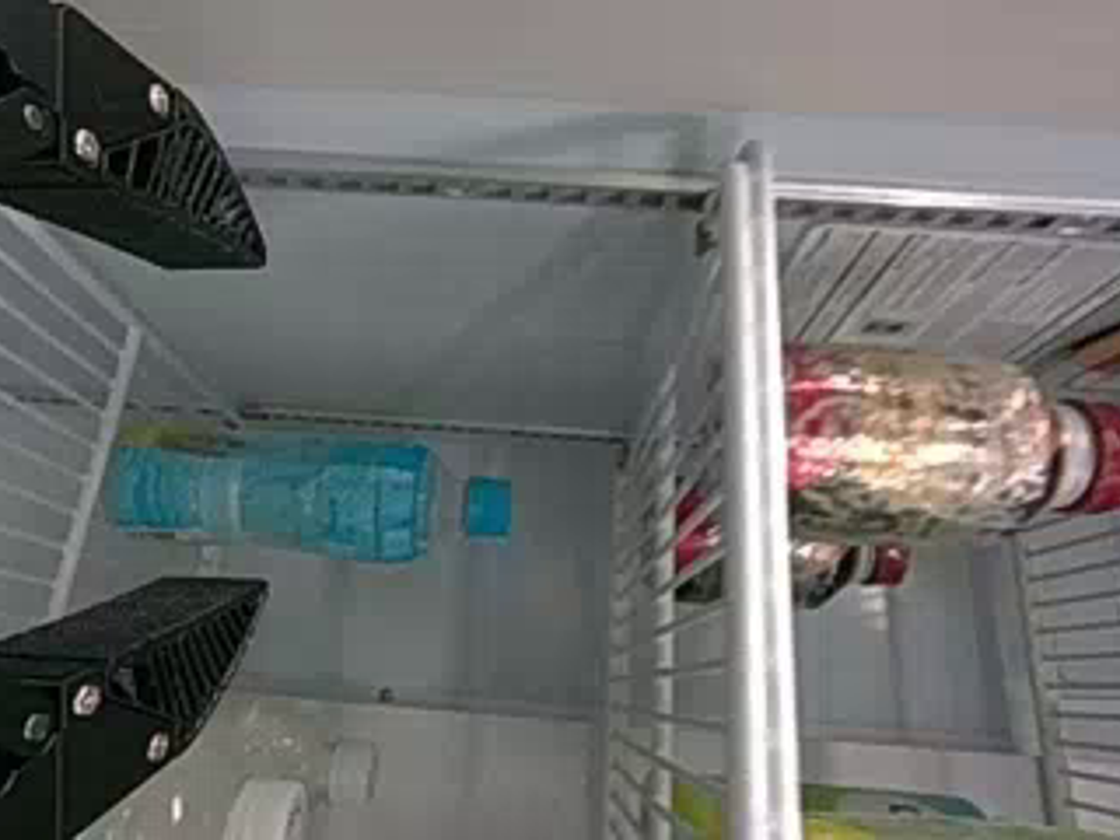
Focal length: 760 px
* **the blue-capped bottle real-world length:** 0.199 m
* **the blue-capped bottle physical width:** 0.057 m
